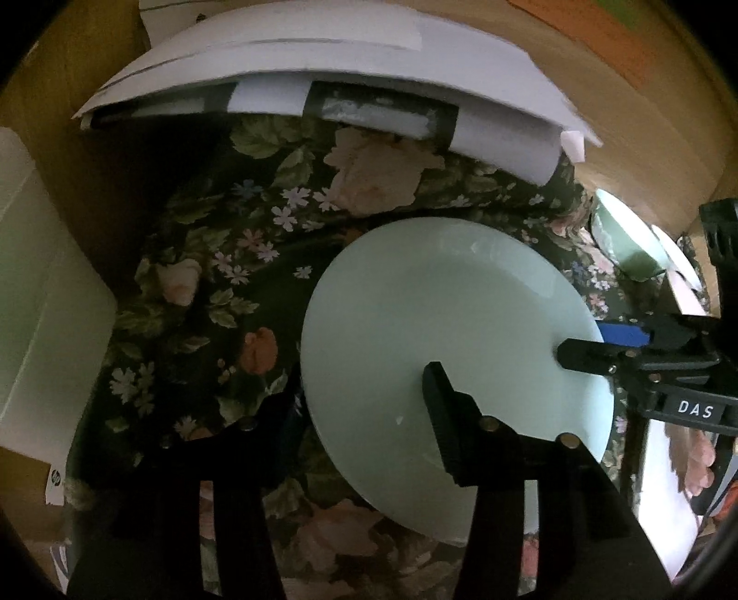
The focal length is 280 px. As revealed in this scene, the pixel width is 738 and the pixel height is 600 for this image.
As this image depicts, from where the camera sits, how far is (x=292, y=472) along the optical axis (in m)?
0.10

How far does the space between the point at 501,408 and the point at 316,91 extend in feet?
0.49

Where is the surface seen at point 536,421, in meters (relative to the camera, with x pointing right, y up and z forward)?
(0.087, -0.064, 0.117)

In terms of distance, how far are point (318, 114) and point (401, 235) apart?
0.10m

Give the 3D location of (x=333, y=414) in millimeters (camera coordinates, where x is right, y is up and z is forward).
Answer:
(-13, -42, 96)

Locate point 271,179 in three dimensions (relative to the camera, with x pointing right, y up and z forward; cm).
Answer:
(-4.9, 5.9, 12.7)

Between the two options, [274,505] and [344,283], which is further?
[344,283]

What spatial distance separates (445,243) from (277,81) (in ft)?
0.43

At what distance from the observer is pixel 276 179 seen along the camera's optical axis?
12.8 cm

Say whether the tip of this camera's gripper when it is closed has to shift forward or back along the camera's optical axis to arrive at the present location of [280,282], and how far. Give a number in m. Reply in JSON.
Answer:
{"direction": "forward", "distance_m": 0.021}

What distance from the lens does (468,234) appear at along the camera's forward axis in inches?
6.74

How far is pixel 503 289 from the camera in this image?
0.541 ft

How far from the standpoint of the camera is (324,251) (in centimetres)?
16.4

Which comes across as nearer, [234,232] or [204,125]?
[204,125]

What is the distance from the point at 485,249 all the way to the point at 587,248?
0.17 meters

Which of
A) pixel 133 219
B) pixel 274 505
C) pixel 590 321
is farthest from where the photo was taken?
pixel 590 321

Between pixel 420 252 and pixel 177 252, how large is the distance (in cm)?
13.5

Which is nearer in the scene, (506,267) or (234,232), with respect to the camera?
(234,232)

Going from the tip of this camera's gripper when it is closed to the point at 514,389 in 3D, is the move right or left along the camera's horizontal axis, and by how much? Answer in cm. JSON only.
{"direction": "right", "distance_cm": 7.6}

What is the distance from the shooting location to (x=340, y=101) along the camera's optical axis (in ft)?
0.22

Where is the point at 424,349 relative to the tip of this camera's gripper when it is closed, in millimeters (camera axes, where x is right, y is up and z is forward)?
(27, 10, 2)

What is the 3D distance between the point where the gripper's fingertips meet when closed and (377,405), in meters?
0.03

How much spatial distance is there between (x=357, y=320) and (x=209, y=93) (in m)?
0.11

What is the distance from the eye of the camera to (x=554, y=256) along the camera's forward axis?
207 millimetres

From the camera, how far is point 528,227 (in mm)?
223

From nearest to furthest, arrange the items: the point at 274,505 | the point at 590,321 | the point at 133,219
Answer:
1. the point at 274,505
2. the point at 133,219
3. the point at 590,321

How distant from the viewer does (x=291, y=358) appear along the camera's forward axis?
0.13m
